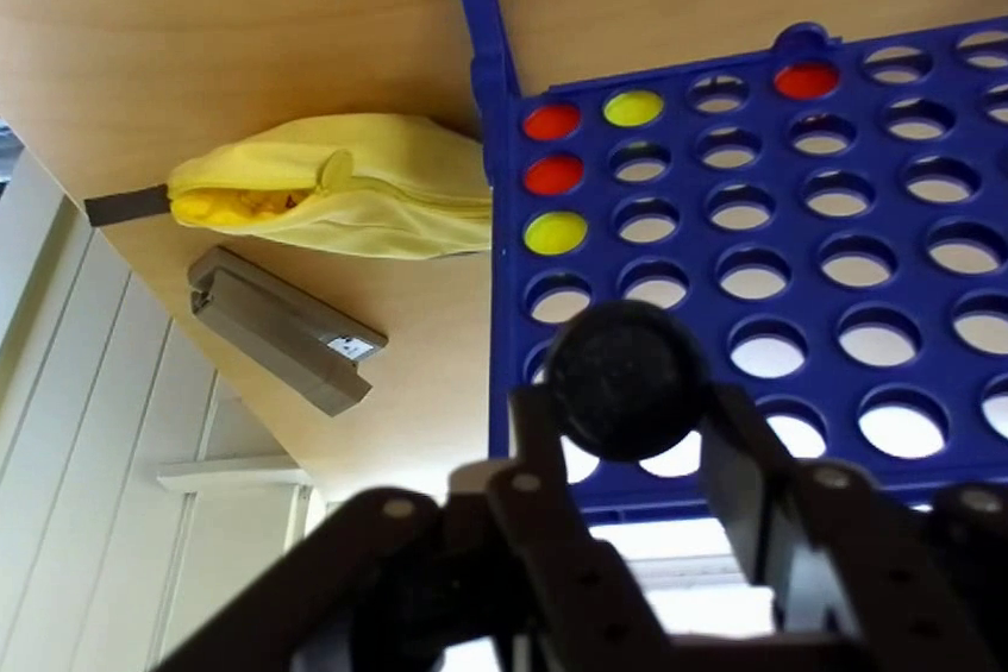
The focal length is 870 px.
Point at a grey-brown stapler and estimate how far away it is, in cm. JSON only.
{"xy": [293, 328], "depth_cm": 57.4}
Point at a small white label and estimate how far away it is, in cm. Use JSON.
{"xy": [352, 349], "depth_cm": 61.1}
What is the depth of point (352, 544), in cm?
11.0
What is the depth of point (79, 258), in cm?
117.7
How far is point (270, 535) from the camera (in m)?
0.887
